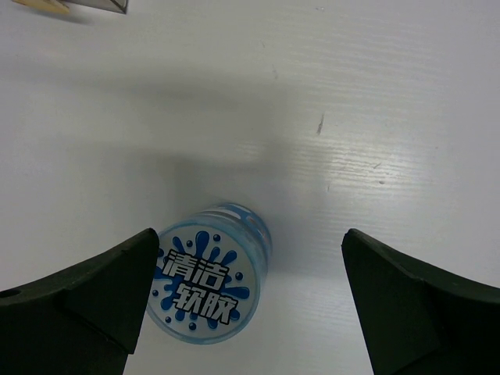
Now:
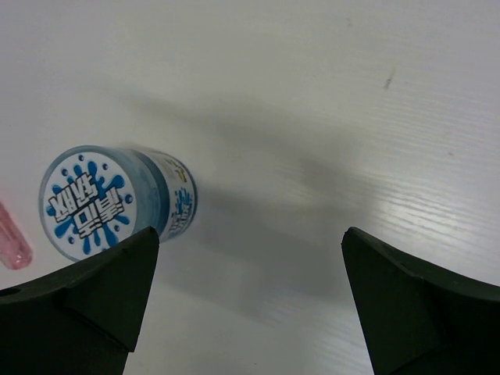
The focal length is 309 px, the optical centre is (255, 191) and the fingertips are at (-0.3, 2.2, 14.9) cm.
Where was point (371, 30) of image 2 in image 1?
[297, 80]
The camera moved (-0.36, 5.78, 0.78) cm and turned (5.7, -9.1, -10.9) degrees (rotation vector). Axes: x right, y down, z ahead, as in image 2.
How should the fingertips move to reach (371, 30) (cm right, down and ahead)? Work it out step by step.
Same point in image 1: (297, 80)
Lens distortion: small
Without the rotation = (297, 80) rotated by (-5.7, 9.1, 10.9) degrees = (364, 124)
Parallax in y = 124 − 30 = 94 px
Pixels from centre = 124 − 191 = -67 px
Depth = (focal length × move down − pixels from centre × move ahead) / parallax = (309 × 5.78 − (-67) × 0.78) / 94 = (1786.02 − (-52.26)) / 94 = 1838.28 / 94 = 19.6 cm
Right of the camera ≈ 7.5 cm
Down from the camera ≈ -10.3 cm
Offset = (right, down, depth) − fingertips = (7.5, -10.3, 19.6) − (-0.3, 2.2, 14.9) = (7.8, -12.5, 4.7) cm
If I closed now, would that point be between the fingertips? no
